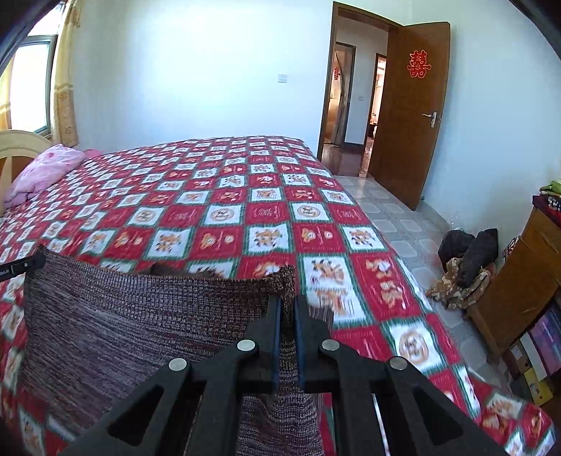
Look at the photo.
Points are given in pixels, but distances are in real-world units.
<question>Please determine how far apart the point at <278, 253> and the point at <215, 74> are. Roughly is fine. Reply in plain English.</question>
<answer>Just about 1.9 m.</answer>
<question>At what distance from the camera does the point at <397, 195> appear? Roughly is fine. Reply in plain English.</question>
<answer>I'd say 2.1 m.</answer>
<question>Range to the point at <278, 253>? Roughly is fine. Reply in plain English.</question>
<answer>0.4 m or so.</answer>
<question>Measured from the camera, is the point at <305, 164> farther than the point at <422, 354>?</question>
<answer>Yes.</answer>
<question>From the camera's point of view, is the point at <215, 74> more than 3.8 m away?</question>
<answer>No.</answer>
<question>How far is the point at <353, 121> from where the picture was taken? Roughly is fine. Reply in plain English.</question>
<answer>Estimated at 3.4 m.</answer>
<question>Report the point-to-point distance between the point at <422, 354> and the point at <305, 164>. Roughly is fine. Reply in plain English.</question>
<answer>Roughly 0.7 m.</answer>
<question>Is the point at <419, 179> at less than 4 m from the camera?</question>
<answer>Yes.</answer>
